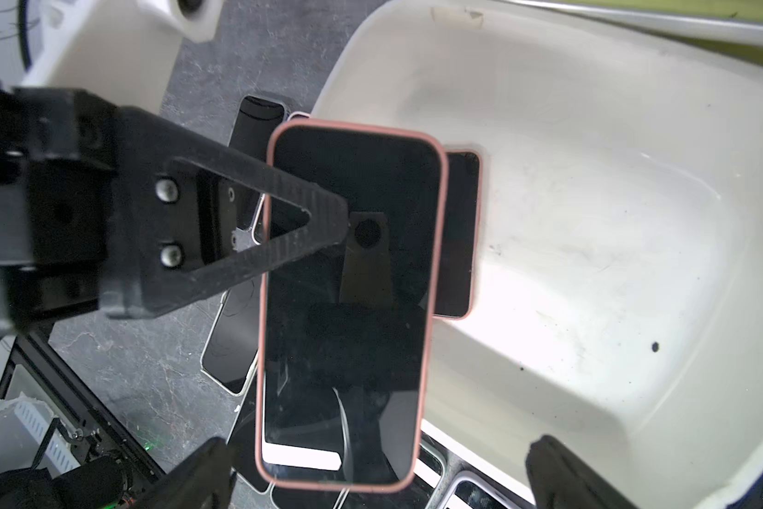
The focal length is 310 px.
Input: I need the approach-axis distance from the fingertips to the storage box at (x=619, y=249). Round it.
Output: The forward offset of the storage box at (x=619, y=249) from the gripper's fingertips along the gripper's axis is 18 cm.
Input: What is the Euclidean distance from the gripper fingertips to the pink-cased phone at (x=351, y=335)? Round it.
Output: The gap from the gripper tips to the pink-cased phone at (x=351, y=335) is around 6 cm.
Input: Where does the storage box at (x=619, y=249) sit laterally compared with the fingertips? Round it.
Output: Taken left-right from the claw, the storage box at (x=619, y=249) is located 20 cm right.
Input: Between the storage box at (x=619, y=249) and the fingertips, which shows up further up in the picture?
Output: The storage box at (x=619, y=249) is further up in the picture.
